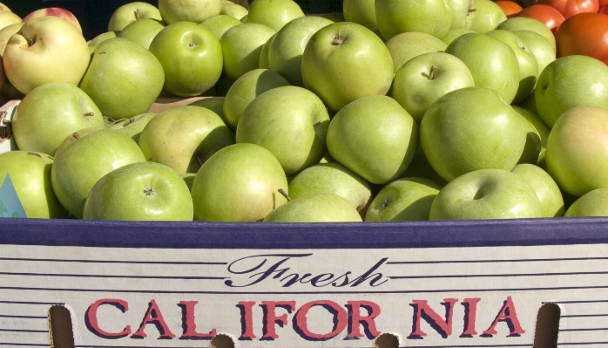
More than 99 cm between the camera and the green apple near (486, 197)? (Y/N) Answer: N.
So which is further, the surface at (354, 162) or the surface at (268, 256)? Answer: The surface at (354, 162).
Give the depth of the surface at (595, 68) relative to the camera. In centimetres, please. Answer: 74.5 cm.
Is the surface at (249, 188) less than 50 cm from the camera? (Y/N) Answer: N.
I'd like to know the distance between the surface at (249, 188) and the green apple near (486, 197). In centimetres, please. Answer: 18.0 cm.
